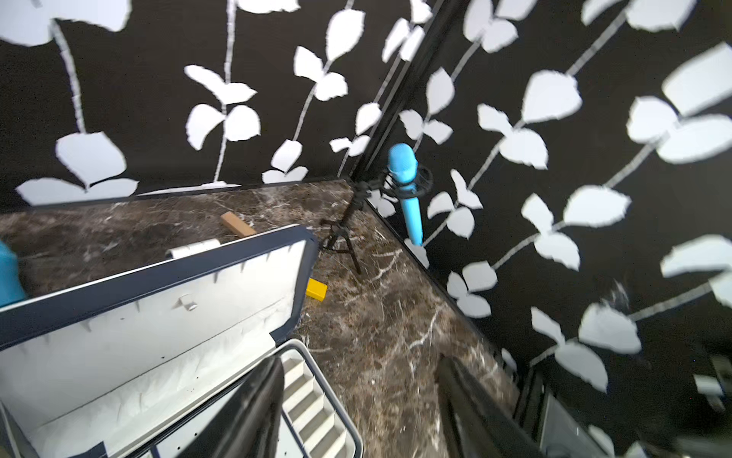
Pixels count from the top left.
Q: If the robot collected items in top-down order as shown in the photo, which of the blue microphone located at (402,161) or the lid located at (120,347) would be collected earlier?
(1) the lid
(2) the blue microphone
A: (2) the blue microphone
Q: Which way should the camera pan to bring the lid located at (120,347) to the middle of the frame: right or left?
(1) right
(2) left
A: (2) left
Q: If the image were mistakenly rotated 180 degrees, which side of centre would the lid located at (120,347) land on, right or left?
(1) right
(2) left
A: (1) right
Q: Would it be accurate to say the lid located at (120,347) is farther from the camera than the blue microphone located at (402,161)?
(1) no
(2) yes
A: (1) no
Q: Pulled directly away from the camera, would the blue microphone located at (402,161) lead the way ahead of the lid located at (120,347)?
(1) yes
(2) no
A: (1) yes
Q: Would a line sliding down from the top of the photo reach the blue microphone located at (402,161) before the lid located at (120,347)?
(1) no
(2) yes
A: (2) yes
